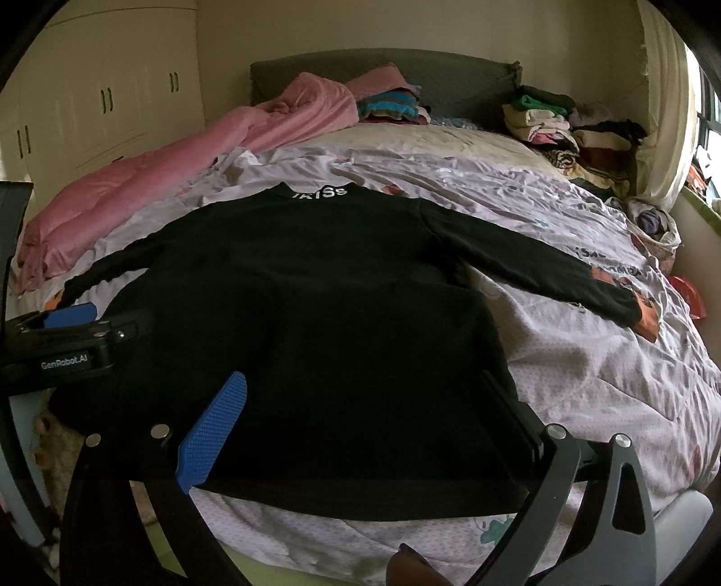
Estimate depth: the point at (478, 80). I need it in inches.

Depth: 55.1 inches.

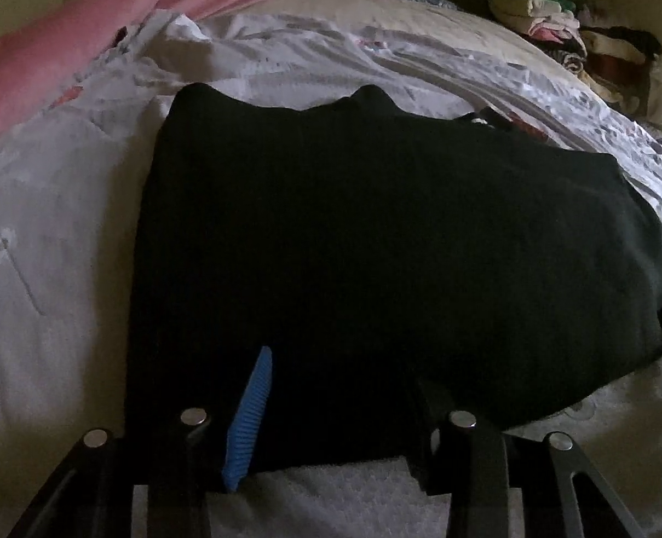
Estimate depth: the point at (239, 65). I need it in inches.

Depth: 11.3 inches.

